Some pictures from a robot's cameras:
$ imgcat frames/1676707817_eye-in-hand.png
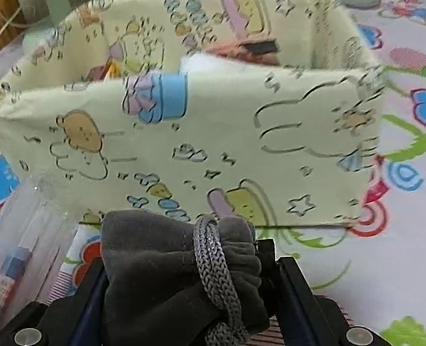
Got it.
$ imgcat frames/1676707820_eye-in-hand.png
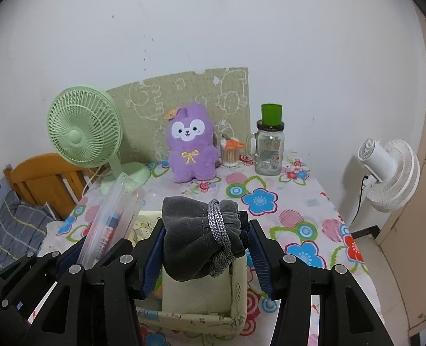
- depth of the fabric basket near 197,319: 124 mm
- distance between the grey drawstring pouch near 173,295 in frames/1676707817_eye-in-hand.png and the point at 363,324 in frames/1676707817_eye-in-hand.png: 109 mm
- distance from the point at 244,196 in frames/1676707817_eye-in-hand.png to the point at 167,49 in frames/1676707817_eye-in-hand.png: 154 mm
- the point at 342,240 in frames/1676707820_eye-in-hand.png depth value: 266 mm
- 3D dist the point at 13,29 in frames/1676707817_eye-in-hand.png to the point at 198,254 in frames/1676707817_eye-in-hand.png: 678 mm
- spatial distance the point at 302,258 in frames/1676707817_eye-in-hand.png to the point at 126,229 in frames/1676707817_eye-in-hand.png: 109 mm
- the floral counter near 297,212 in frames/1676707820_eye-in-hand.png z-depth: 352 mm
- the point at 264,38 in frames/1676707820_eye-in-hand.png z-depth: 401 mm
